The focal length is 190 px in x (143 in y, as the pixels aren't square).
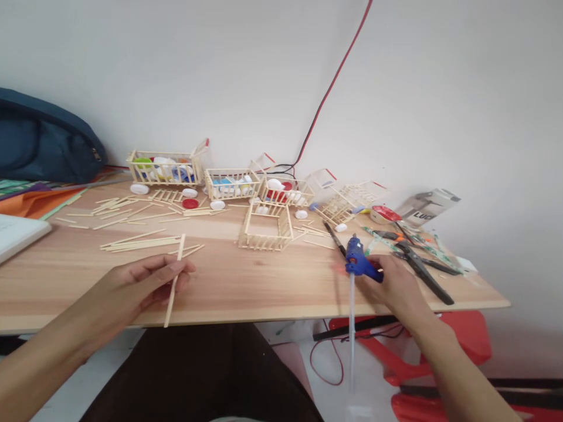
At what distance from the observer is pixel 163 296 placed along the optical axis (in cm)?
23.9

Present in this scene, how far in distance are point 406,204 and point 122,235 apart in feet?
2.549

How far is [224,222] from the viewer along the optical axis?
396mm

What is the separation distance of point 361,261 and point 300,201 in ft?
0.738

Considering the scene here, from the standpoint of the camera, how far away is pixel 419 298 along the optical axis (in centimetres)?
27.7

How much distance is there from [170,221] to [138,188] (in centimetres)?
12.5

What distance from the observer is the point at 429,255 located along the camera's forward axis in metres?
0.513

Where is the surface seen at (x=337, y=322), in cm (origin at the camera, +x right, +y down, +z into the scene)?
(28.4, 74.6, 93.6)

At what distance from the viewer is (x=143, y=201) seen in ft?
1.252

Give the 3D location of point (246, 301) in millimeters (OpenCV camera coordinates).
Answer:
(-53, 180, 279)

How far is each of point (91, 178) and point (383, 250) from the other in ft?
2.216

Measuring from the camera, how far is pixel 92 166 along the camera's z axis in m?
0.343

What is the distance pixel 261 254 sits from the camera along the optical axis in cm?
35.3

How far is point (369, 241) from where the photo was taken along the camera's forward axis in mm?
491

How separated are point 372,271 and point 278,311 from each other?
0.611 feet

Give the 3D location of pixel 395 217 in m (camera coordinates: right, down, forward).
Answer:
(0.376, 0.030, 0.613)

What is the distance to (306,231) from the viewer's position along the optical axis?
1.480ft

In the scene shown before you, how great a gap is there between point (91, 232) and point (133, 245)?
75 mm
